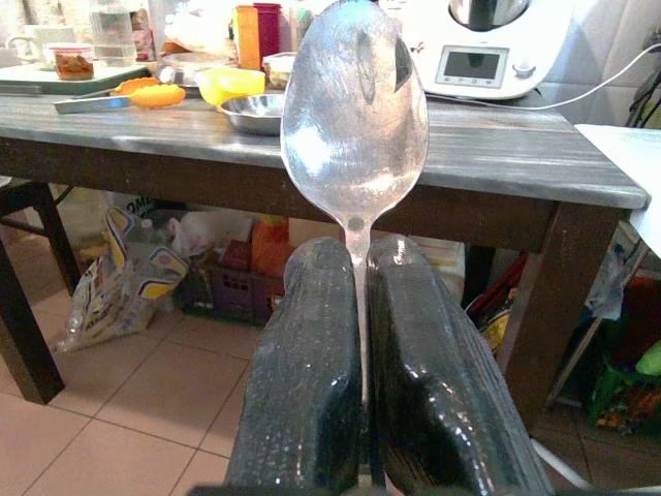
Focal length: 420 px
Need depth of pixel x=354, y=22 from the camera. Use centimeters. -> 11.4 centimeters
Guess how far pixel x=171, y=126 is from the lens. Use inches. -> 23.4 inches
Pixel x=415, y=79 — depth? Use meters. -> 0.119 meters
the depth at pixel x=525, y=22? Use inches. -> 30.6 inches
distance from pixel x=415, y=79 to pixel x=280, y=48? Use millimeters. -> 1108 millimeters
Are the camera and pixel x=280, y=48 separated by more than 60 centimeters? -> yes
